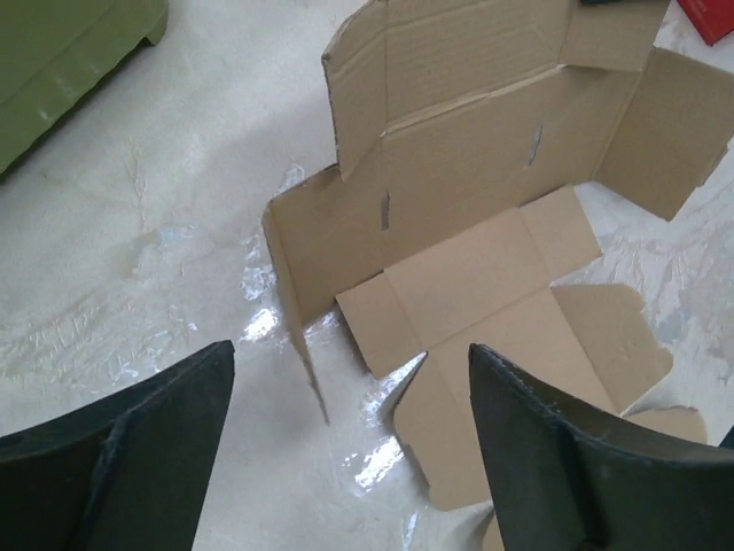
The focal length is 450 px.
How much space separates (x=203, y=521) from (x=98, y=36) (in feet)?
0.862

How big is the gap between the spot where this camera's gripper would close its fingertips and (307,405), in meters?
0.129

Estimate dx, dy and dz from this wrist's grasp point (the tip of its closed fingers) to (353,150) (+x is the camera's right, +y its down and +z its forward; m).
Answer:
(0.000, -0.078, 0.039)

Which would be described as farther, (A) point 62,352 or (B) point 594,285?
(B) point 594,285

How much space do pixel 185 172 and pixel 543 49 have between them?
0.697 feet

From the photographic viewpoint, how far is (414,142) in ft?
0.709

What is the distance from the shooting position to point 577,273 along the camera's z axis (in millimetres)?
316

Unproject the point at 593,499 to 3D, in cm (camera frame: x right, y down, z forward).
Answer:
(3.3, 3.3, 6.7)

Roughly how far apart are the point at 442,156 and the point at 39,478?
0.212 m

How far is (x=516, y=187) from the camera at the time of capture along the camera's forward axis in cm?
29.5

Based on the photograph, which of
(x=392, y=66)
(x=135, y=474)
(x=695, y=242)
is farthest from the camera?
(x=695, y=242)

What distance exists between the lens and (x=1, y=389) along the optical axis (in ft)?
0.766

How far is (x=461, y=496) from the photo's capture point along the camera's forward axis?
26.8 cm

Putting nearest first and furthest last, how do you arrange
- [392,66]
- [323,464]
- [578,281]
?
[392,66]
[323,464]
[578,281]

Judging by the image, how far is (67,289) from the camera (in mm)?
249

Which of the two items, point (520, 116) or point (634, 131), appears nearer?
point (520, 116)

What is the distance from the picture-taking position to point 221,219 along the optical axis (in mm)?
274

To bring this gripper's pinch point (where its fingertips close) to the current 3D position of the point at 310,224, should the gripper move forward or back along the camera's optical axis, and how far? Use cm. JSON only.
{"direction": "forward", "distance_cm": 6.7}

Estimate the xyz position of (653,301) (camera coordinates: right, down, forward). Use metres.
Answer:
(0.204, 0.016, 0.324)

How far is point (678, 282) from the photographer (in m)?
0.332

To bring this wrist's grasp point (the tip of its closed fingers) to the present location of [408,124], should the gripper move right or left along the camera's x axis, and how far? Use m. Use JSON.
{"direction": "right", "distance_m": 0.024}

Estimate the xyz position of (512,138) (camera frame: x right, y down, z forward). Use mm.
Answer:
(78, -79, 251)

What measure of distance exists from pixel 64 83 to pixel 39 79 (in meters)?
0.017

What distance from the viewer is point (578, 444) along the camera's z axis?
0.072m

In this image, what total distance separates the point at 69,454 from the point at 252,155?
0.804 ft

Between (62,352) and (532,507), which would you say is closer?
(532,507)

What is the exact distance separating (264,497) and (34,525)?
0.208 metres
